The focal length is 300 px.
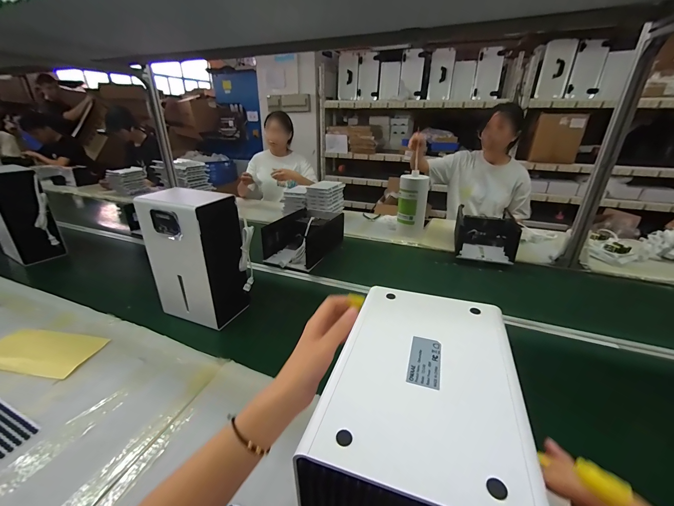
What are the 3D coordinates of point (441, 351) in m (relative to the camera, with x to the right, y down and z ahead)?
(0.087, 0.083, 0.249)

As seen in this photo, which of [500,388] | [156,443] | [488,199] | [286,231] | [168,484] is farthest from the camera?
[488,199]

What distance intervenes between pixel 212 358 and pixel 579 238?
1.251 m

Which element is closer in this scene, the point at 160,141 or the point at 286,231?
the point at 286,231

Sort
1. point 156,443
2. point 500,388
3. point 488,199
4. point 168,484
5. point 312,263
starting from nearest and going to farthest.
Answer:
1. point 500,388
2. point 168,484
3. point 156,443
4. point 312,263
5. point 488,199

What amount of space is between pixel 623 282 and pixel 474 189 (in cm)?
77.5

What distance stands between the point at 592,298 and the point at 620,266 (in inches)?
5.93

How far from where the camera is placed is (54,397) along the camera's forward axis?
613 millimetres

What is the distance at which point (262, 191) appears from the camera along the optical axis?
211.0cm

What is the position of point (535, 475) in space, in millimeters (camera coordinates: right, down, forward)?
(110, 124, 165)

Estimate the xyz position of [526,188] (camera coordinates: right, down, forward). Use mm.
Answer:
(1002, -341, 1577)

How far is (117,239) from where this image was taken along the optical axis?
4.803ft

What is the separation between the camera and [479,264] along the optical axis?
45.69 inches

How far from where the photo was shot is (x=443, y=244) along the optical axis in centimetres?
130.6

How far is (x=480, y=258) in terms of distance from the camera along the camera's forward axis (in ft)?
3.836

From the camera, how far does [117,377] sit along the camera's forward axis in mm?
652

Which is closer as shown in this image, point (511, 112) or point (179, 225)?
point (179, 225)

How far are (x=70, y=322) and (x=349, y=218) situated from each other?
3.746 feet

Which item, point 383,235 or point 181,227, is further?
point 383,235

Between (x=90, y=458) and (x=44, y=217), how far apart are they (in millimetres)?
1074

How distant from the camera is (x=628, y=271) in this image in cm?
108.5

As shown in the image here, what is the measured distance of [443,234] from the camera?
1.420 meters

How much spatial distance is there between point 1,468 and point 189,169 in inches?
65.28
